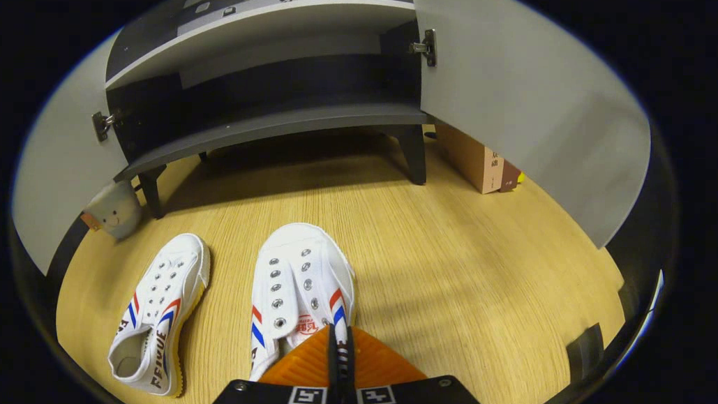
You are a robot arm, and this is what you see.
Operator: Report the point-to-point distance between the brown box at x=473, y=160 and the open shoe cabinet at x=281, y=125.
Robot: approx 12in
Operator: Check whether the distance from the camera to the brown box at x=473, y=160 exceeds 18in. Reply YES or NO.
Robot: NO.
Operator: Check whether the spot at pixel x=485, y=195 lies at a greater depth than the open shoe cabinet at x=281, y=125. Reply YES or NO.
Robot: YES.
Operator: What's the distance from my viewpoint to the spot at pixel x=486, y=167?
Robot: The camera is 12in from the spot at pixel x=486, y=167.
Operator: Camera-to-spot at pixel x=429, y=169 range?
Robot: Around 15in.
